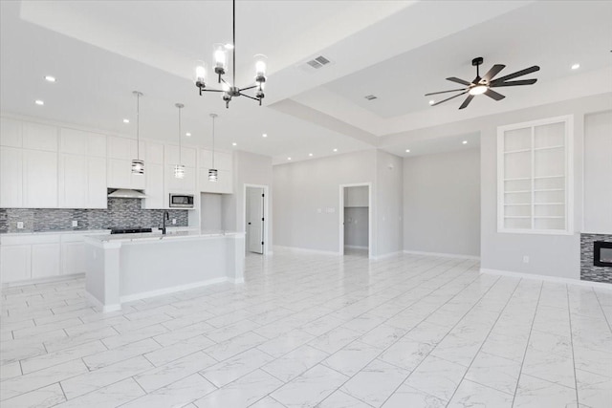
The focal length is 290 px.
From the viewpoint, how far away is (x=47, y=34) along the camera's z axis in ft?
9.32

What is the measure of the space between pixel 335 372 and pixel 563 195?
553 centimetres

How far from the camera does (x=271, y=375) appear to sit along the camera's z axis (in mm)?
2285

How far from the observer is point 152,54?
3.48 meters

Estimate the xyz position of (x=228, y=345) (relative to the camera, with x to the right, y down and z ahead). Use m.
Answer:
(-0.74, 1.35, 2.80)

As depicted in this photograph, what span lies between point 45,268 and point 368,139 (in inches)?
277

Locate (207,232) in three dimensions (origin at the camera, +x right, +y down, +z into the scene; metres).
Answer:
(-1.63, 0.48, 4.91)

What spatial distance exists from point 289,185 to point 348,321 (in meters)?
6.86

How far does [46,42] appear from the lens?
2.96m

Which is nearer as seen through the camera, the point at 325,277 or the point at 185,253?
the point at 185,253

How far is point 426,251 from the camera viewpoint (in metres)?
8.48

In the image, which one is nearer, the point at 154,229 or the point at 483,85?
the point at 483,85

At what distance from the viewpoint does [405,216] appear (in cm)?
893

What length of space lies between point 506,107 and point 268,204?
6.04m

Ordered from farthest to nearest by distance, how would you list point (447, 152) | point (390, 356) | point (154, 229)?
point (447, 152)
point (154, 229)
point (390, 356)

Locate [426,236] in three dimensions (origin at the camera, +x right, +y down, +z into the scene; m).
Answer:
(3.49, 0.94, 8.48)

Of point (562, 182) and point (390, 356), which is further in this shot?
point (562, 182)

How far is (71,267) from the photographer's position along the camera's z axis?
5.50 metres

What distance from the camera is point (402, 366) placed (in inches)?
95.6

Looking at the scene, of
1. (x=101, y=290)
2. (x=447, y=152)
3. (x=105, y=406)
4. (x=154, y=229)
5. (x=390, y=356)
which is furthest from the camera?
(x=447, y=152)

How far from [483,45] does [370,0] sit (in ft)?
7.04

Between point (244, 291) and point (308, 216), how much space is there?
4.79m

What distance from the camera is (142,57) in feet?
11.1
